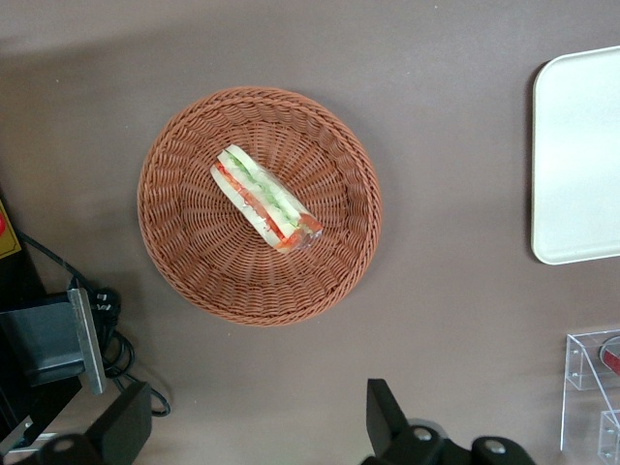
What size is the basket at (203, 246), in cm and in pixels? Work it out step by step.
Actual size ≈ 28.8 cm
Edges: (172, 119), (346, 293)
Size in the image = √((346 − 172)² + (293 − 119)²) = 246 px
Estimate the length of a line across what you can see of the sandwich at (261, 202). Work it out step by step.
Actual size ≈ 5.1 cm
Edges: (246, 218), (280, 184)
Size in the image = √((280 − 246)² + (218 − 184)²) = 48 px
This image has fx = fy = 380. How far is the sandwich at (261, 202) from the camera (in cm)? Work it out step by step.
Distance = focal length × actual size / size in the image = 380 × 5.1 / 48 = 40.4 cm
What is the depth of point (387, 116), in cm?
46.6
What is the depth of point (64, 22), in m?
0.437
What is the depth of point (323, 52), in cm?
44.7
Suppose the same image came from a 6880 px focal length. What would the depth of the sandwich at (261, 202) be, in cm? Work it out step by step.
Distance = focal length × actual size / size in the image = 6880 × 5.1 / 48 = 731.0 cm
